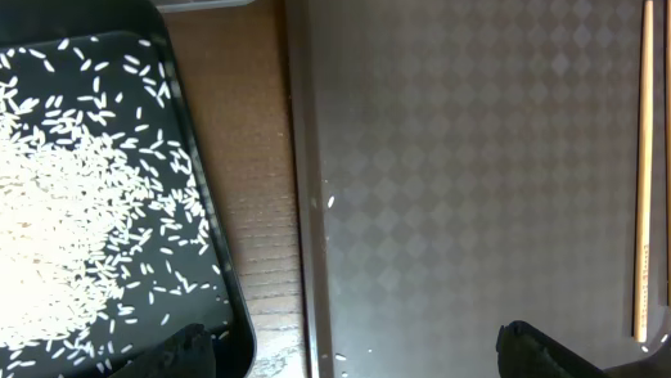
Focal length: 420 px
More than 97 mm between the camera and the point at (14, 80)? yes
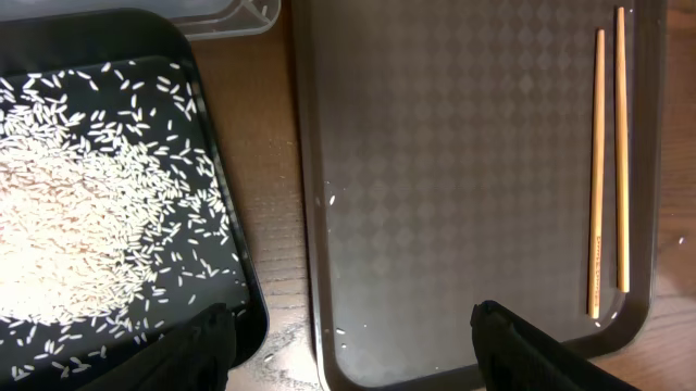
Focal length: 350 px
More than 110 mm between the camera and the point at (446, 263)? yes
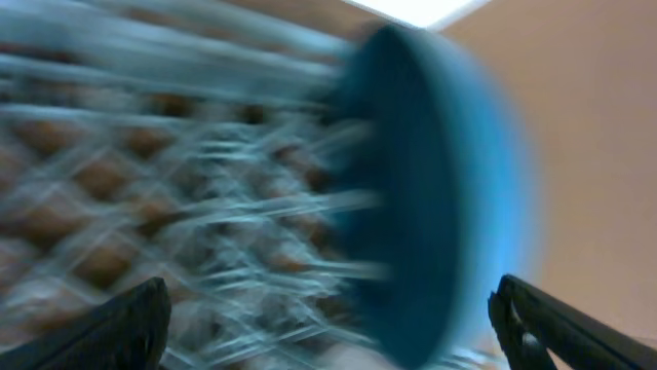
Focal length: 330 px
More than 100 mm between the camera and the point at (635, 320)? yes
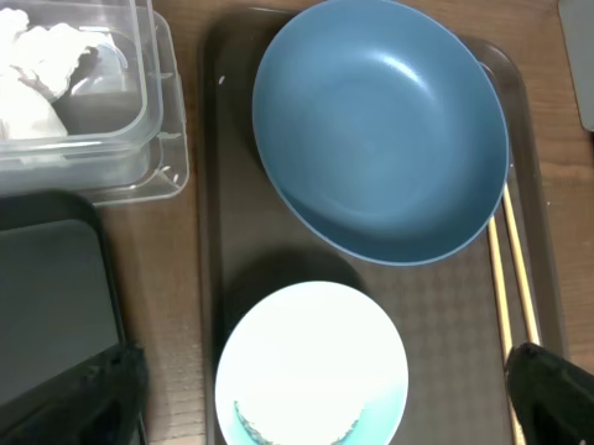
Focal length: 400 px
More than 390 mm between the camera and the point at (151, 168)? no
